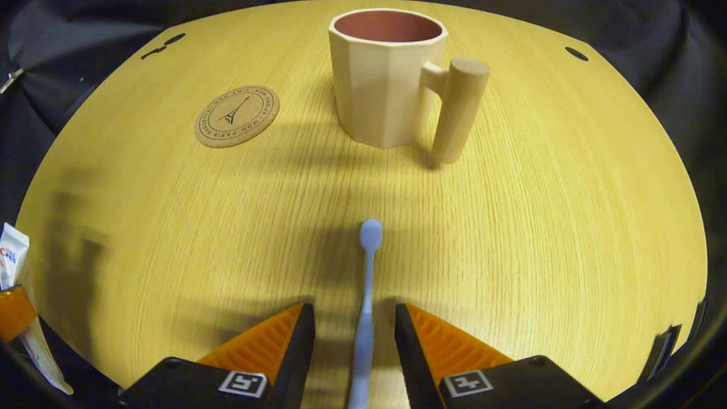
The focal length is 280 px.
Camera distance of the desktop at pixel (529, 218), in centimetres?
About 17.7 cm from the camera.
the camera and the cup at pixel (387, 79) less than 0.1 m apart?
No.
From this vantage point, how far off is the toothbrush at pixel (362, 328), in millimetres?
Approximately 143 mm.
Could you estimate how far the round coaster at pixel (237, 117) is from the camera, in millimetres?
226 mm or so.
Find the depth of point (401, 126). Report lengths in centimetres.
Estimated at 18.7 cm.
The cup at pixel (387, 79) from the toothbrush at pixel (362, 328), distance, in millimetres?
~167 mm
